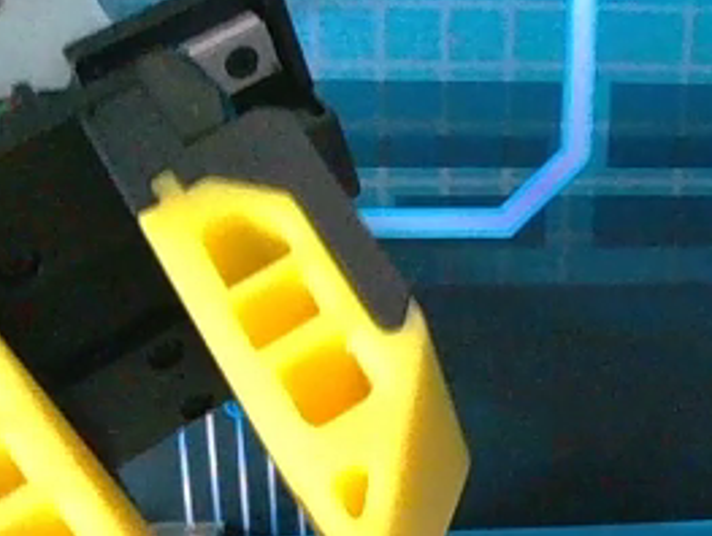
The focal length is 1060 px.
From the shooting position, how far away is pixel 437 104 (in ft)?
2.092

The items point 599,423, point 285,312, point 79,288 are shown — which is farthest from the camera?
point 599,423

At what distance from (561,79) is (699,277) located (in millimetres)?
157

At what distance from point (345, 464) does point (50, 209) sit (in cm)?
6.5

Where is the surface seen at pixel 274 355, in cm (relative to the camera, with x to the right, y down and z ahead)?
(-1.0, 1.1, 14.1)

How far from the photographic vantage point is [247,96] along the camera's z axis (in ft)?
0.609

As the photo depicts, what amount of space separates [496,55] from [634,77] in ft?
0.277

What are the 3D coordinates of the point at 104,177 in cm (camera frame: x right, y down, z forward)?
(-3.7, -1.4, 16.9)

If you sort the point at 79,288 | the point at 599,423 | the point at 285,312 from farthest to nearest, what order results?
the point at 599,423 → the point at 79,288 → the point at 285,312

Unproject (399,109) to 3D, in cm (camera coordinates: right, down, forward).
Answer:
(2.7, -9.4, 63.9)

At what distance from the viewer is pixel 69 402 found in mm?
188

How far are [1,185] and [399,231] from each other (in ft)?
1.657

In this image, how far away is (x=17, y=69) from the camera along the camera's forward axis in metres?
0.179

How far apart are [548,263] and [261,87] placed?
0.499 metres

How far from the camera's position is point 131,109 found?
16.2 cm

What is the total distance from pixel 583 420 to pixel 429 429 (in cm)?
57.6

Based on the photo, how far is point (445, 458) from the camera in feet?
0.476

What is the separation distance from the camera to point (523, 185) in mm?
650

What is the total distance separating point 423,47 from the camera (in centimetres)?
62.8

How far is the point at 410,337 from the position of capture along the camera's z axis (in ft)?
0.461

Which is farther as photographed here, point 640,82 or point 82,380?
point 640,82

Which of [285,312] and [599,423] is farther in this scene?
[599,423]
